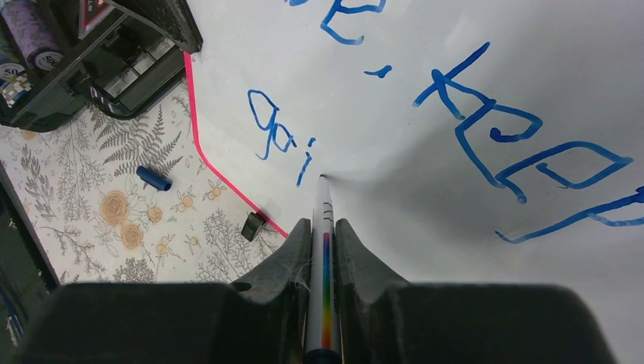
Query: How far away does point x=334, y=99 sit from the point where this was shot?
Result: approximately 16 centimeters
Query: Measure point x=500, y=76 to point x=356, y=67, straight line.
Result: approximately 6 centimeters
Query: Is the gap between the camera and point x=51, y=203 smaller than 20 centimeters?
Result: no
